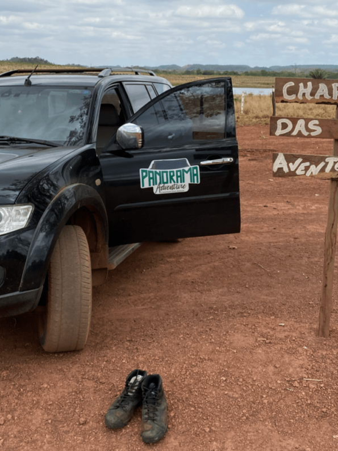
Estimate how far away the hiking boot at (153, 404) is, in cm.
278.5
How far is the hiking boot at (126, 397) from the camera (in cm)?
286.9
